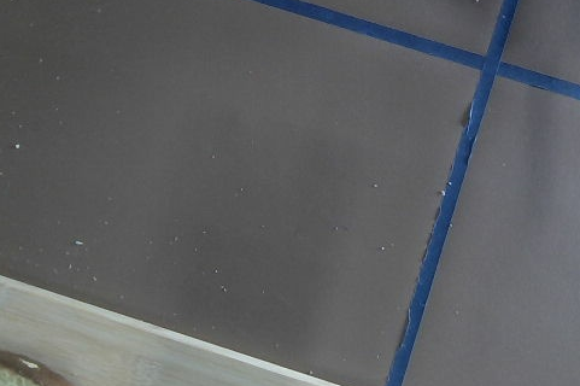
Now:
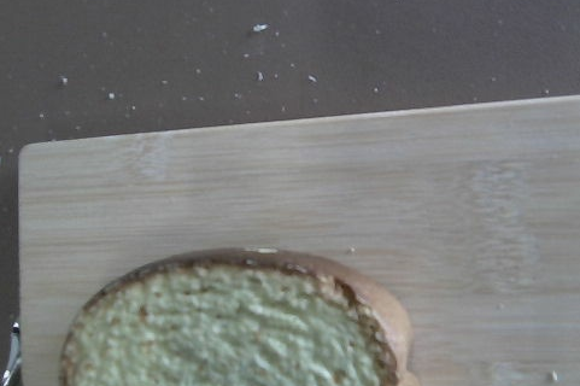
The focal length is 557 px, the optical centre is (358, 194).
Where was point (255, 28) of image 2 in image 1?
[76, 242]
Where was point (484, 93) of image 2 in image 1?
[166, 320]
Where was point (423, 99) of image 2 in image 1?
[139, 312]
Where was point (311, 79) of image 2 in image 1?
[94, 278]
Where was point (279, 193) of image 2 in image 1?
[51, 335]
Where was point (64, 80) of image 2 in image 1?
out of view
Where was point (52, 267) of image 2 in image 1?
out of view
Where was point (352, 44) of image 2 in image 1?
[118, 272]
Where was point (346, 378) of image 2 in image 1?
out of view
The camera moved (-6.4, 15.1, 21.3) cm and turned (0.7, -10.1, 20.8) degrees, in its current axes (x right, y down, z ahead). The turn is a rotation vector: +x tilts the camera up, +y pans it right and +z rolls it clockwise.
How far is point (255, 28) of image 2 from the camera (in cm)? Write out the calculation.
Same point in image 1: (76, 242)
Lens distortion: small
With the camera's turn undone = (76, 242) rotated by (-0.7, 10.1, -20.8) degrees = (221, 319)
Parallax in y = 319 - 28 = 291 px
Pixels from centre = 319 - 194 = 125 px
Depth = (focal length * move down - pixels from centre * move ahead) / parallax = (557 * 15.1 - 125 * 21.3) / 291 = (8410.7 - 2662.5) / 291 = 5748.2 / 291 = 19.8 cm
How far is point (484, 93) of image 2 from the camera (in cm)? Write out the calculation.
Same point in image 1: (166, 320)
Lens distortion: small
With the camera's turn undone = (166, 320) rotated by (-0.7, 10.1, -20.8) degrees = (324, 363)
Parallax in y = 363 - 93 = 270 px
Pixels from centre = 363 - 194 = 169 px
Depth = (focal length * move down - pixels from centre * move ahead) / parallax = (557 * 15.1 - 169 * 21.3) / 270 = (8410.7 - 3599.7) / 270 = 4811 / 270 = 17.8 cm
